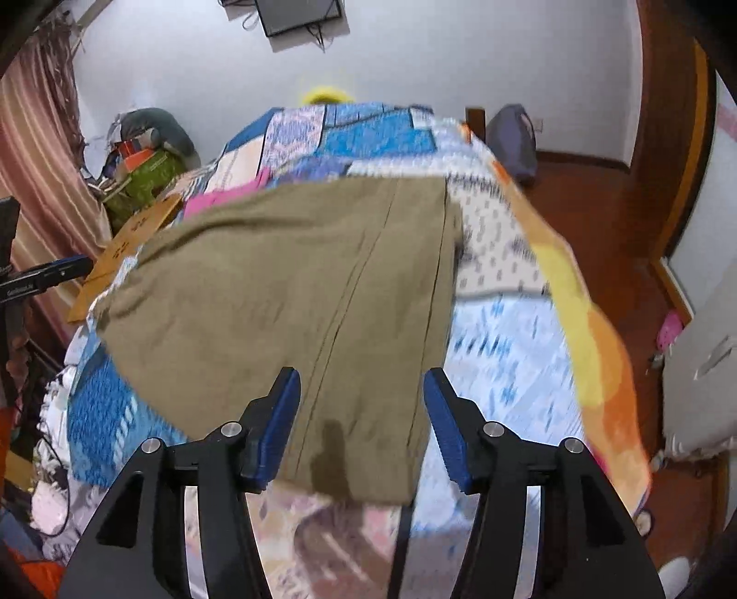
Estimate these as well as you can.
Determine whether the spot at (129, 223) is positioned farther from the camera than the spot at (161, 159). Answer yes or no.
no
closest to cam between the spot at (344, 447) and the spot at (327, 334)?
the spot at (344, 447)
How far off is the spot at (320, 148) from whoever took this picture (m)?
0.587 metres
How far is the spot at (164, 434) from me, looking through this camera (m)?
0.141 metres
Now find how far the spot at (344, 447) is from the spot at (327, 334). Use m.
0.077 metres
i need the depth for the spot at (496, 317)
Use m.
0.216 metres
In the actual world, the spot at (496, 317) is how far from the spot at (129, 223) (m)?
1.202 metres
